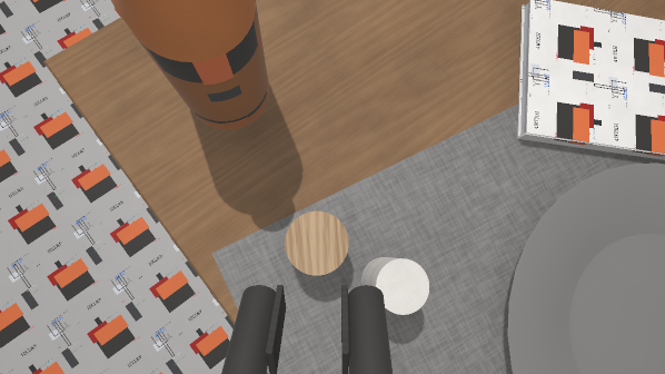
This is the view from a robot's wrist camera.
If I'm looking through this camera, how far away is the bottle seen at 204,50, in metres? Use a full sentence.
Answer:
The camera is separated from the bottle seen at 204,50 by 0.176 meters.
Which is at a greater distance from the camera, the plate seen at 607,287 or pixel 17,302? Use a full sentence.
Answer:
Between the plate seen at 607,287 and pixel 17,302, the object deeper in the scene is pixel 17,302.
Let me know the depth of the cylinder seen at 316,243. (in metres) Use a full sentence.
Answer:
The camera sees the cylinder seen at 316,243 at a depth of 0.240 meters.
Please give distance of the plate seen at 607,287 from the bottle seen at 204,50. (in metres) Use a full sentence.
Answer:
The actual distance between the plate seen at 607,287 and the bottle seen at 204,50 is close to 0.330 meters.
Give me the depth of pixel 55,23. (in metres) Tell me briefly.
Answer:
Looking through the camera, pixel 55,23 is about 0.969 meters away.
